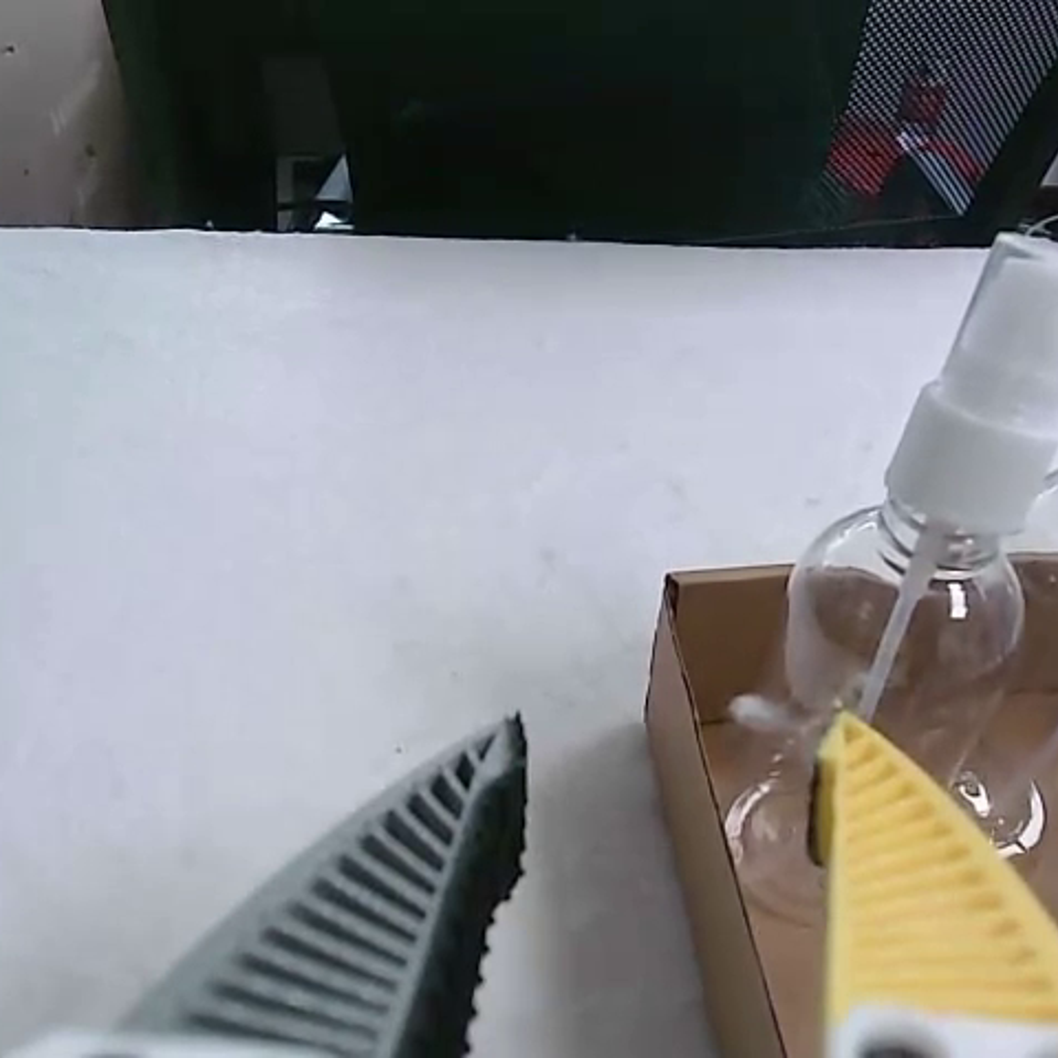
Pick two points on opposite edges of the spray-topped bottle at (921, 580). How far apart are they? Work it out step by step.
Real span ≈ 3.8 cm
Edges: (808, 551), (1021, 607)
Span in the image = √((1021 - 808)² + (607 - 551)²) = 220 px
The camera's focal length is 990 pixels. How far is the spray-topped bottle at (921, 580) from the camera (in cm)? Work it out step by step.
Distance from the camera = focal length × real span / span in the image = 990 × 3.8 / 220 = 17.1 cm
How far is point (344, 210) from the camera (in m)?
0.664
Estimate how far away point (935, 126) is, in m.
0.599
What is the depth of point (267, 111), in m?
1.480
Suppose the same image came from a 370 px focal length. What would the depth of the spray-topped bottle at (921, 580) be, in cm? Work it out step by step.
Distance from the camera = focal length × real span / span in the image = 370 × 3.8 / 220 = 6.4 cm
